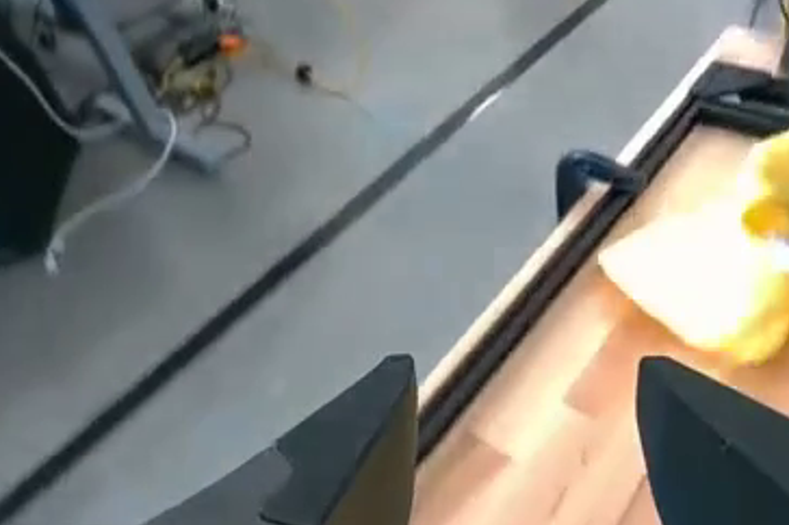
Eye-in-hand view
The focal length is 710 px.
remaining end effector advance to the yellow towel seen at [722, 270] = 0.39 metres.
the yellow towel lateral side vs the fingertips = Right.
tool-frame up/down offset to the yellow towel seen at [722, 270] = 0.13 metres down.
